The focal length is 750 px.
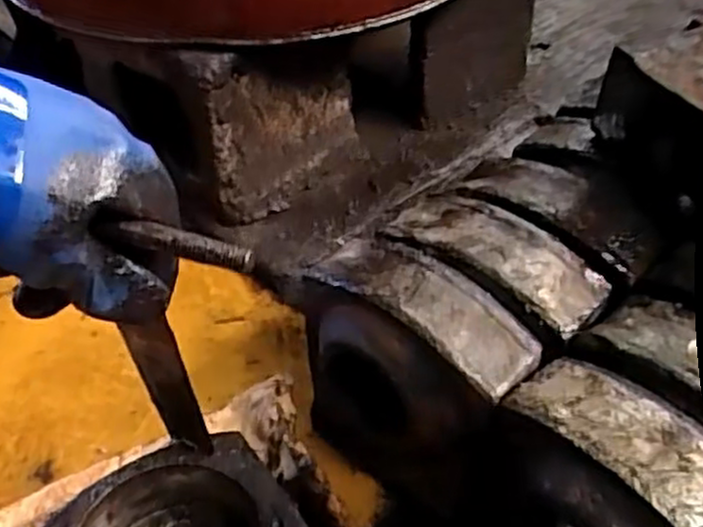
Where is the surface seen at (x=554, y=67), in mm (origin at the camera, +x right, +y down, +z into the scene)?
(255, -246, 943)

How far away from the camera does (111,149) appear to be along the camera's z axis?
31.8 centimetres

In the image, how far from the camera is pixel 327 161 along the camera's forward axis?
81.5cm

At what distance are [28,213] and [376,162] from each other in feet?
1.856

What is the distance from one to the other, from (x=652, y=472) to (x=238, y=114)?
481 millimetres

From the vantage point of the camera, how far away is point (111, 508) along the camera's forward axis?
503mm

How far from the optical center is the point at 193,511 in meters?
0.542

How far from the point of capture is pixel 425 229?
52.5 centimetres

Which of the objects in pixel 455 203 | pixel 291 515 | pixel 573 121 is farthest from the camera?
pixel 573 121

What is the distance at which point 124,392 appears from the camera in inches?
25.67

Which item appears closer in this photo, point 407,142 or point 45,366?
point 45,366

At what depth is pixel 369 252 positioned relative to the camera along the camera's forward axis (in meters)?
0.516

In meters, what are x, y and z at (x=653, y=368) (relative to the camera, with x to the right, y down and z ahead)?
(0.172, 0.060, 0.428)

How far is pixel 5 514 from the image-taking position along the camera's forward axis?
57.0 cm

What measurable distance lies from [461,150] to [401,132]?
7.4 cm

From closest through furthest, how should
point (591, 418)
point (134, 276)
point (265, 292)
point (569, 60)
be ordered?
point (134, 276) < point (591, 418) < point (265, 292) < point (569, 60)

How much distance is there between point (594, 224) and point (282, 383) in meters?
0.274

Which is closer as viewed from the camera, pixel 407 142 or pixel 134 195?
pixel 134 195

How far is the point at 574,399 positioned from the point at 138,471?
0.949 ft

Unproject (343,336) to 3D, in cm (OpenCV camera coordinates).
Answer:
(-0.5, 4.8, 48.9)

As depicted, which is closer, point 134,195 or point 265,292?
point 134,195

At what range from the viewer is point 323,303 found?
50.8 cm

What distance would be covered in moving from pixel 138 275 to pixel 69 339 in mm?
381
